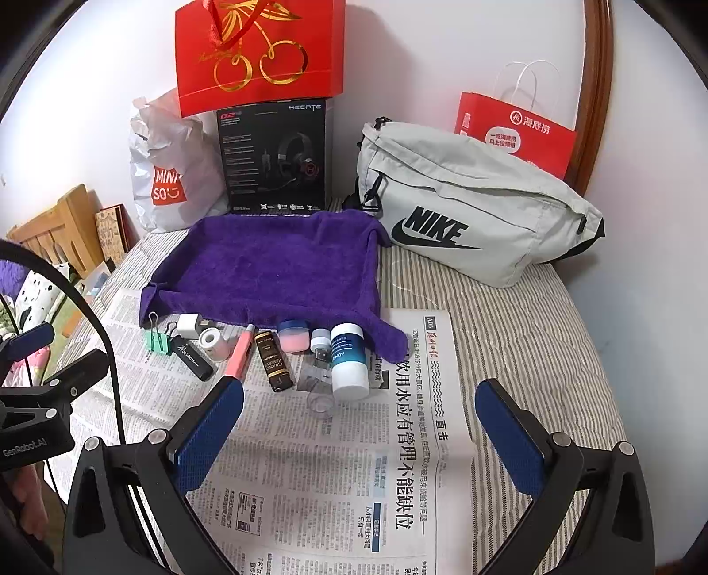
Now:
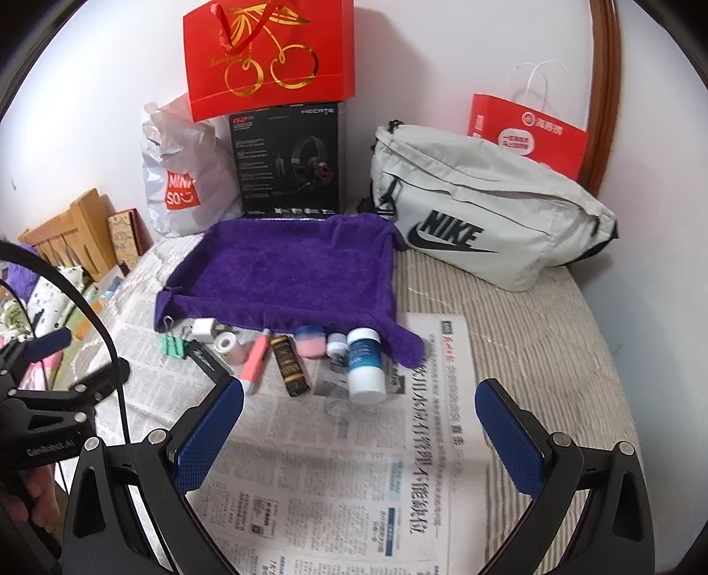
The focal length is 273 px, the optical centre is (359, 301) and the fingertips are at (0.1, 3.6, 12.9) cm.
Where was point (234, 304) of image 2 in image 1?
[218, 299]
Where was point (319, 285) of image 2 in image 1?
[303, 281]
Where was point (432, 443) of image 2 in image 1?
[416, 438]
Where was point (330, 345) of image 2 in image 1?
[314, 340]
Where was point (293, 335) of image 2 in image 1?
[277, 331]
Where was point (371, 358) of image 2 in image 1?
[354, 354]
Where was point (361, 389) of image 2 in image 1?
[345, 384]
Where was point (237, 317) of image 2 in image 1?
[222, 312]
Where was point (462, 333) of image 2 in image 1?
[446, 329]
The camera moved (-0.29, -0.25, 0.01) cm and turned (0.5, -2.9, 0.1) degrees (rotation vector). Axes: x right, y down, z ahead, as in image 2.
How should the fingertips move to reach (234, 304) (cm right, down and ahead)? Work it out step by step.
In image 1: (218, 299)
Lens distortion: small
With the camera's turn undone = (218, 299) rotated by (-0.5, 2.9, -0.1) degrees = (235, 302)
Parallax in y = 302 − 304 = -2 px, too small to triangulate
Depth ≈ 31.2 cm
Right of the camera ≈ -15.5 cm
Down from the camera ≈ 0.4 cm
From the fingertips = (right, down, depth) − fingertips = (-15.5, 0.4, 31.2) − (0.1, 3.6, 12.9) = (-15.6, -3.2, 18.3) cm
Between the fingers? no
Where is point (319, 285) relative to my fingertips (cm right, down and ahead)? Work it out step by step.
In image 1: (303, 281)
Lens distortion: small
With the camera's turn undone = (303, 281) rotated by (-0.5, 2.9, -0.1) degrees = (317, 284)
Parallax in x = 317 − 319 = -2 px, too small to triangulate
Depth ≈ 38.2 cm
Right of the camera = (x − centre x) × depth ÷ focal length = (319 − 359) × 38.2 ÷ 273 = -5.6 cm
Down from the camera = (y − centre y) × depth ÷ focal length = (285 − 301) × 38.2 ÷ 273 = -2.2 cm
From the fingertips = (right, down, depth) − fingertips = (-5.6, -2.2, 38.2) − (0.1, 3.6, 12.9) = (-5.7, -5.8, 25.3) cm
Between the fingers? no
